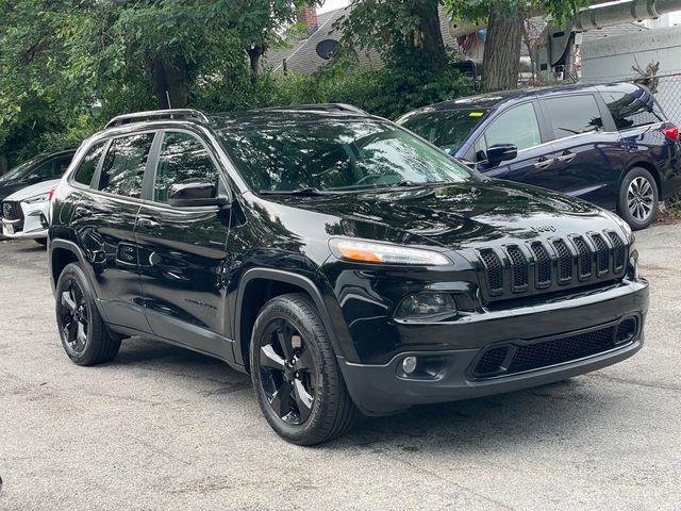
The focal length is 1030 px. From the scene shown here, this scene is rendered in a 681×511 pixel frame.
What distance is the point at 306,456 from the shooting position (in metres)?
5.03

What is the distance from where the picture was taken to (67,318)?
7.65 metres

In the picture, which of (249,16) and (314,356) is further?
(249,16)

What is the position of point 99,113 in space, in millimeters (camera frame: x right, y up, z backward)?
(-4824, 2843, -20656)

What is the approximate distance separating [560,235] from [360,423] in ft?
4.85

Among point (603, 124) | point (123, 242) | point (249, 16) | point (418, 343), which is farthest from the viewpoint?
point (249, 16)

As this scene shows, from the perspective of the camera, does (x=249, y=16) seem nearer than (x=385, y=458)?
No

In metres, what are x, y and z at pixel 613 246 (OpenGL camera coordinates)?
(1.36, 0.05, -5.16)

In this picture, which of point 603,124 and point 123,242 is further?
point 603,124

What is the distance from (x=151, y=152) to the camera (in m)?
6.67

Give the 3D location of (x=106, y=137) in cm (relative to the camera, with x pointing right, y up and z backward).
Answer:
(-170, 86, -751)

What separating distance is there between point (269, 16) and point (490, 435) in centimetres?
1039

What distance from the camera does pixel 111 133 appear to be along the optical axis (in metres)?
7.46

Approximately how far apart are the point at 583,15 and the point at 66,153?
968 cm

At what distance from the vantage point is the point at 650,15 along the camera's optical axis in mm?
18469

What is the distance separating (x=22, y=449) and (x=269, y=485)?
1.59m

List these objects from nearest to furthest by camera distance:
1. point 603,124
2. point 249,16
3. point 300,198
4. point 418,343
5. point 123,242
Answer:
1. point 418,343
2. point 300,198
3. point 123,242
4. point 603,124
5. point 249,16

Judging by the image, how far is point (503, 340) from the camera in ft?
15.3

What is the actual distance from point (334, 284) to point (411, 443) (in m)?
0.94

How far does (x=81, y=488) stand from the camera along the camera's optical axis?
188 inches

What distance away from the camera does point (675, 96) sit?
619 inches

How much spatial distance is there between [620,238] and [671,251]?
5751 mm

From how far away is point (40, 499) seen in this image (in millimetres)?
4652
